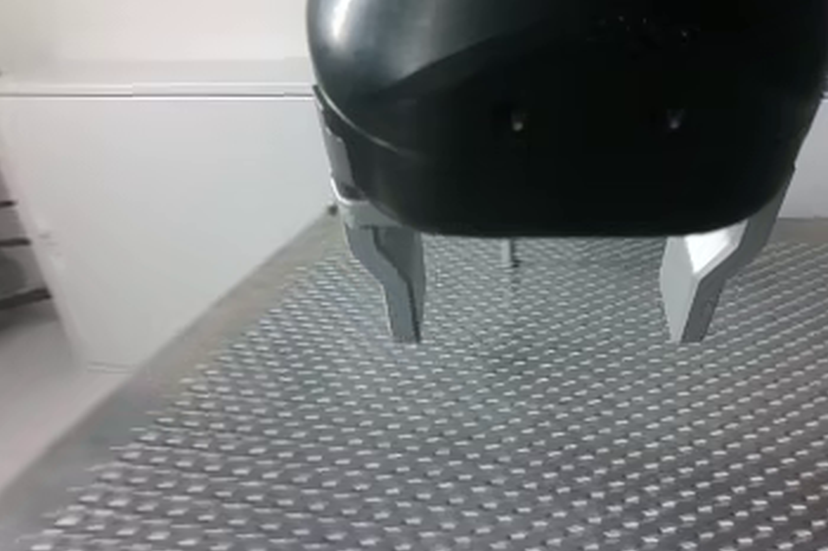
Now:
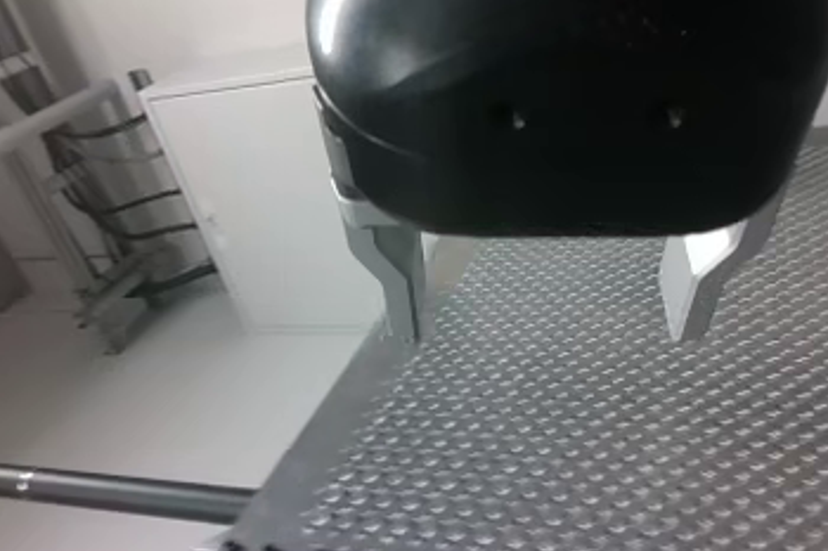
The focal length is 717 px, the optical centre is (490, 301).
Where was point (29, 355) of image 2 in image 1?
out of view
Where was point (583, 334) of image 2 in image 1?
[364, 427]
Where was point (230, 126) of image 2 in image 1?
[78, 136]
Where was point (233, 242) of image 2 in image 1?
[69, 265]
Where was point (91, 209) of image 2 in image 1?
out of view
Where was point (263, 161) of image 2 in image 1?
[112, 180]
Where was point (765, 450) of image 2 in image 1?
out of view
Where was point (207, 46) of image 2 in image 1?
[73, 49]
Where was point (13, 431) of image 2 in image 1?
out of view
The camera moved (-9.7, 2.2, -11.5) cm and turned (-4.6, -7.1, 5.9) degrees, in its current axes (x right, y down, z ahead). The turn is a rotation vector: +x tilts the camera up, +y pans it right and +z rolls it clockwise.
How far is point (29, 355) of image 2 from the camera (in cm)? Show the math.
Same point in image 1: out of view, so can't triangulate
Depth by eye ≈ 229.5 cm
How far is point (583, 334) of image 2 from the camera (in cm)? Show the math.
Same point in image 1: (364, 427)
Lens distortion: small
With the camera's turn undone = (364, 427) rotated by (4.6, 7.1, -5.9) degrees = (465, 375)
Disparity in x = 465 − 583 = -118 px
Pixels from centre = 465 − 490 = -25 px
Depth = (focal length × move right − pixels from centre × move ahead) ÷ disparity = (717 × (-9.7) − (-25) × (-11.5)) ÷ (-118) = (-6954.9 − 287.5) ÷ (-118) = -7242.4 ÷ (-118) = 61.4 cm
